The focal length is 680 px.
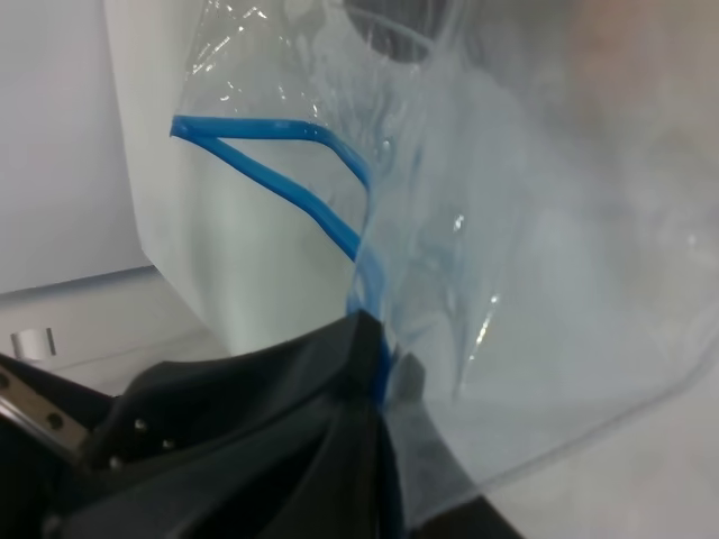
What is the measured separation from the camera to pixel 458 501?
8.4cm

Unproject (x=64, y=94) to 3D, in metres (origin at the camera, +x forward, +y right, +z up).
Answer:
(0.835, -0.359, 0.212)

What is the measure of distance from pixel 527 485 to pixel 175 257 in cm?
52.4

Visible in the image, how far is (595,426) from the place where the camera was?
255mm

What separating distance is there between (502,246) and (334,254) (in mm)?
147

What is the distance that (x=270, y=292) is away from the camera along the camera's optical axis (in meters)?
0.511

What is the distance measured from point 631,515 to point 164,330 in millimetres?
1430

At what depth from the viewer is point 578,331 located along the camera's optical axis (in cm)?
25.3

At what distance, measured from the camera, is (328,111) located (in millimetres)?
381

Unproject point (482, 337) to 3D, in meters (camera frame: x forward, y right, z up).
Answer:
(0.291, 0.051, -0.029)

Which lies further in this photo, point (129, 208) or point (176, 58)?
point (129, 208)

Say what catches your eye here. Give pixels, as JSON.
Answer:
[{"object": "zip strip", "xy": [281, 184]}]

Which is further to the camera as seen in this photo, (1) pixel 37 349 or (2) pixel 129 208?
(1) pixel 37 349

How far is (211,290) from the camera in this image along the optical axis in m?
0.642

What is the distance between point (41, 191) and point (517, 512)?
782mm

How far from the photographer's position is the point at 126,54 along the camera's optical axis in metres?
0.727

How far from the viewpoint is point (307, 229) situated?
43.0 centimetres

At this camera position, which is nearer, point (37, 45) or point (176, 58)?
point (176, 58)
